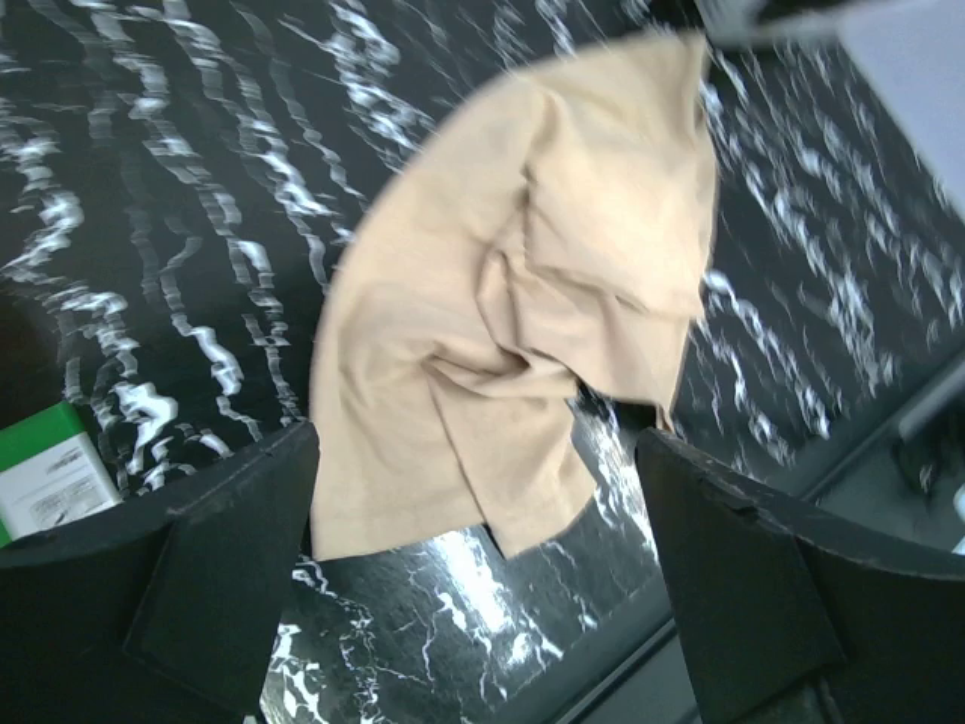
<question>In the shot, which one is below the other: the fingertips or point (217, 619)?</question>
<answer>Point (217, 619)</answer>
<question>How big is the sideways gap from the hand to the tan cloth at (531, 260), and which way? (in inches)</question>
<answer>Right by 1.5 in</answer>
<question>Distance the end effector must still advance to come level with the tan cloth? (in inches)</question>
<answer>11.6 in</answer>
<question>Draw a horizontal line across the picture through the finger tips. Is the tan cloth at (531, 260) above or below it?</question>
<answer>Above</answer>
